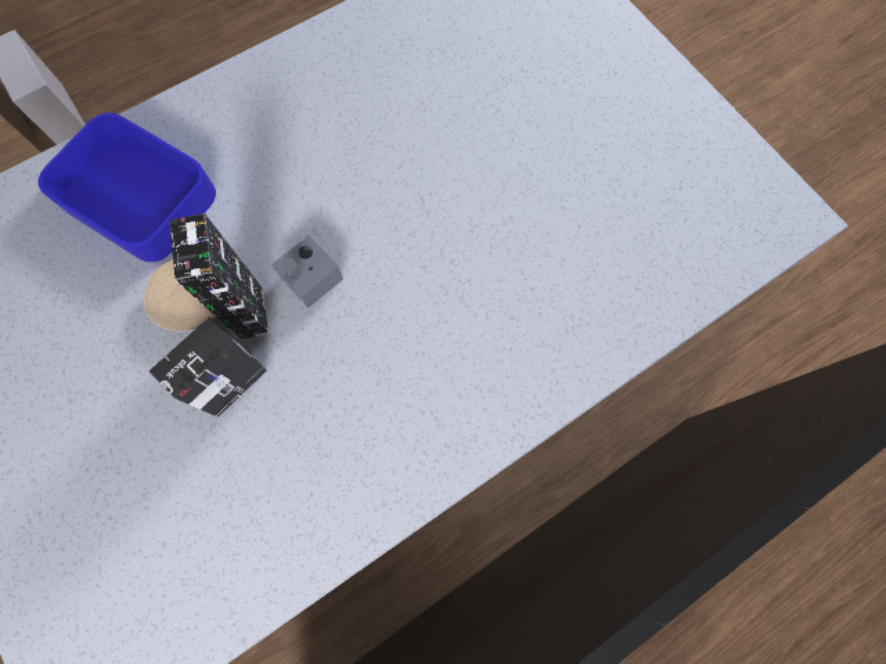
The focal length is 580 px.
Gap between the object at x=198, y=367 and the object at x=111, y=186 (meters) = 0.173
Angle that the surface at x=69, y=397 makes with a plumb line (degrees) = 90
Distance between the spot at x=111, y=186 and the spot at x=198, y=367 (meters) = 0.372
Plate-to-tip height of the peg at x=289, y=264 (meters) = 0.027
